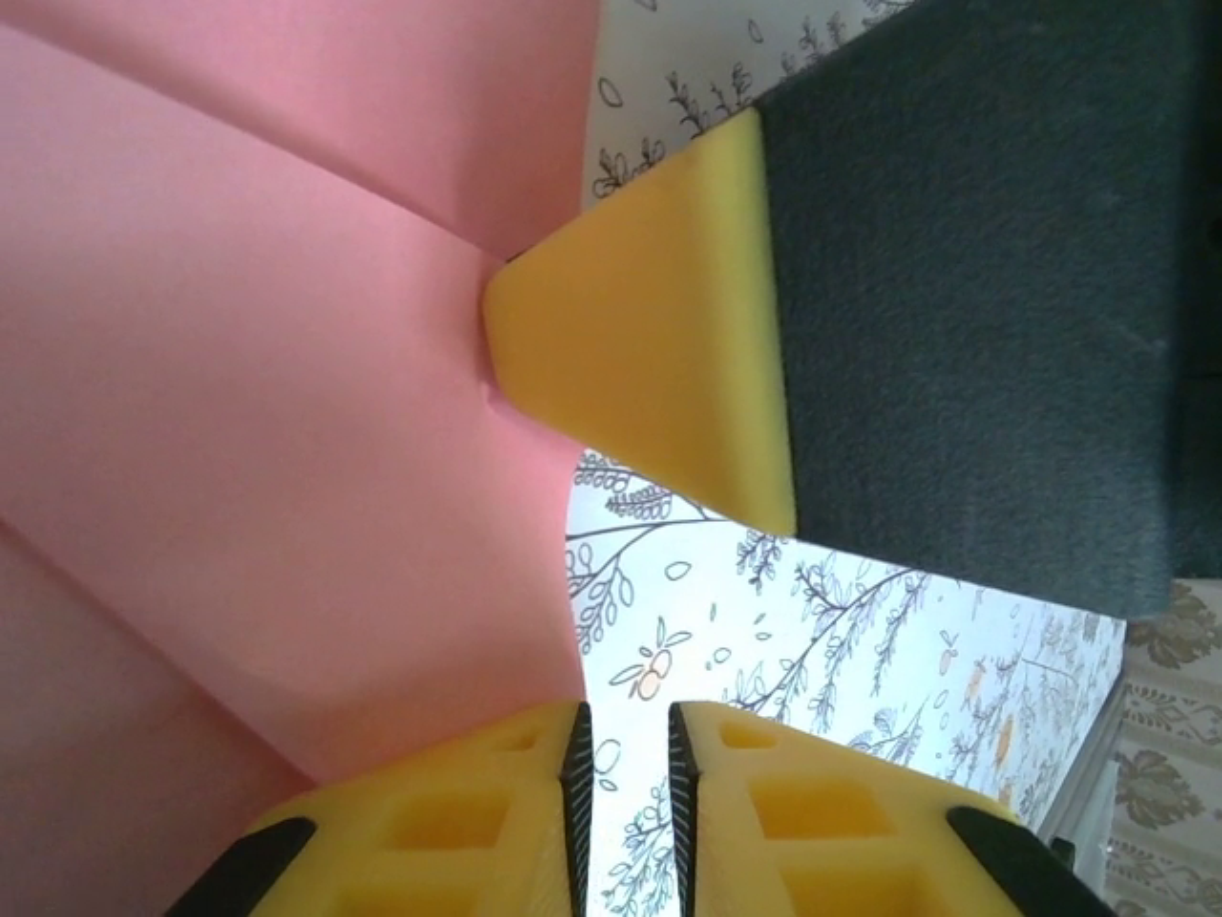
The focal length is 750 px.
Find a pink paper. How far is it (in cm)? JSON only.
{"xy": [260, 449], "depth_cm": 7.0}
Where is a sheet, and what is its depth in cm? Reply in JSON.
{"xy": [974, 686], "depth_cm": 26.2}
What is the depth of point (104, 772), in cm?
6.3
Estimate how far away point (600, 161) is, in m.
0.097
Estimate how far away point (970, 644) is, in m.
0.251
